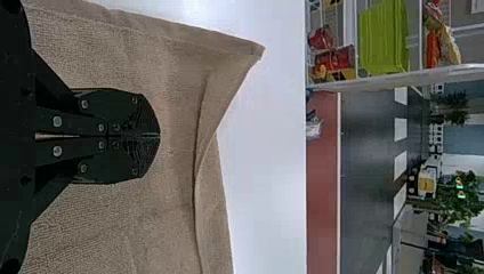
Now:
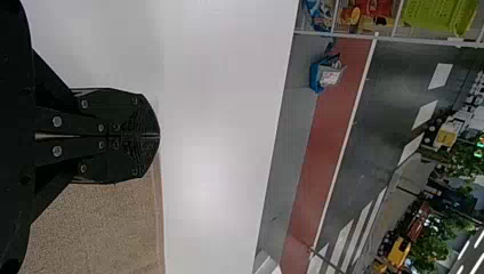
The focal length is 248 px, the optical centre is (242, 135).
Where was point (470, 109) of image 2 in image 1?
[436, 156]
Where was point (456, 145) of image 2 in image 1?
[438, 191]
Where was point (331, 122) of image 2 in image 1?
[321, 176]
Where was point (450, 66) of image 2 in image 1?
[405, 121]
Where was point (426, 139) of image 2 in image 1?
[410, 190]
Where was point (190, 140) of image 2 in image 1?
[252, 104]
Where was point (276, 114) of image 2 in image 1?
[303, 99]
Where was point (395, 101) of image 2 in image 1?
[371, 153]
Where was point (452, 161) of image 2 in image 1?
[442, 207]
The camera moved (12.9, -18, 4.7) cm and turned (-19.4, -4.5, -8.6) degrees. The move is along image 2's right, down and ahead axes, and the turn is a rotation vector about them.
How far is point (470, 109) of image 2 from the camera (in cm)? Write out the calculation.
Match in image 1: (436, 156)
Lens distortion: small
Corrected for the turn = (436, 156) rotated by (19.4, 4.5, 8.6) degrees = (472, 103)
Disparity in y = 103 - 109 = -6 px, too small to triangulate
Estimated depth ~ 1129.6 cm
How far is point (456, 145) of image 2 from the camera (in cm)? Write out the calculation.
Match in image 1: (438, 191)
Lens distortion: small
Corrected for the turn = (438, 191) rotated by (19.4, 4.5, 8.6) degrees = (458, 138)
Disparity in y = 138 - 145 = -7 px, too small to triangulate
Estimated depth ~ 748.5 cm
